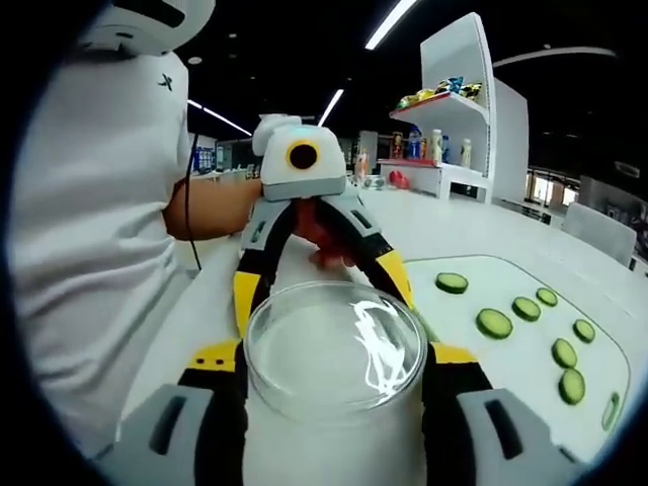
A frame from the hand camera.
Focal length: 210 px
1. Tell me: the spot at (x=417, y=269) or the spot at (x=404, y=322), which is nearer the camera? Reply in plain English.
The spot at (x=404, y=322) is nearer.
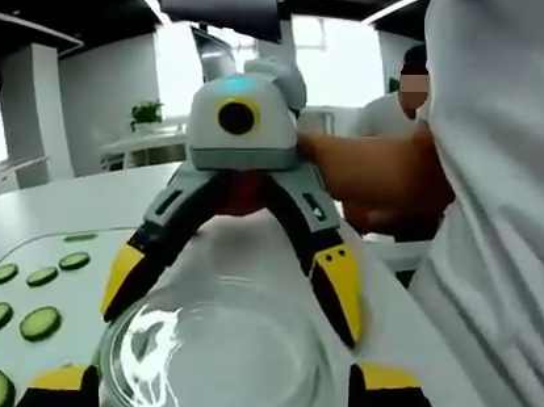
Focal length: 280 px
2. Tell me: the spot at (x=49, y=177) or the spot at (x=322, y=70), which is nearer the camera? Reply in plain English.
The spot at (x=49, y=177) is nearer.
